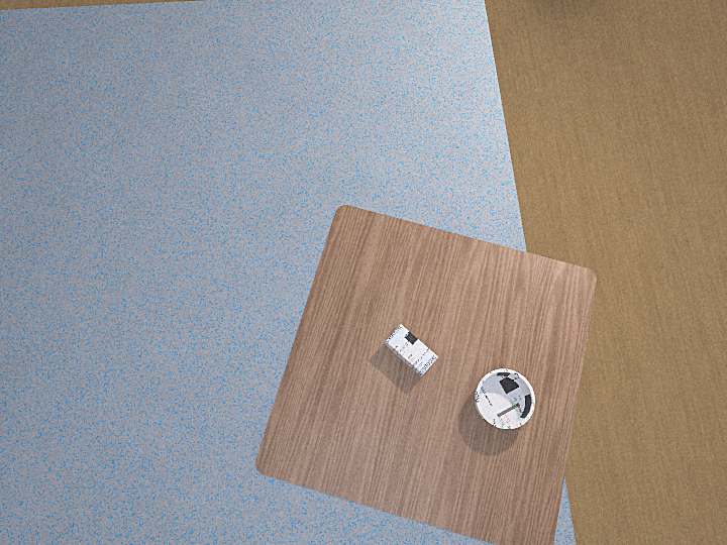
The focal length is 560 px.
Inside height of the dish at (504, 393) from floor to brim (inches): 0.8
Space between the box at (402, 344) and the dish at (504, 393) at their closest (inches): 2.1
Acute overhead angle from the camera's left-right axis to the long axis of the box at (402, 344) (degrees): 42
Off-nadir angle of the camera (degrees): 17
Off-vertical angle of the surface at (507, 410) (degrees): 90
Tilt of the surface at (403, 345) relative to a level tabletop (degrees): 0
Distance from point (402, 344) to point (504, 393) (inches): 5.1
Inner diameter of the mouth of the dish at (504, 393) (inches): 2.3
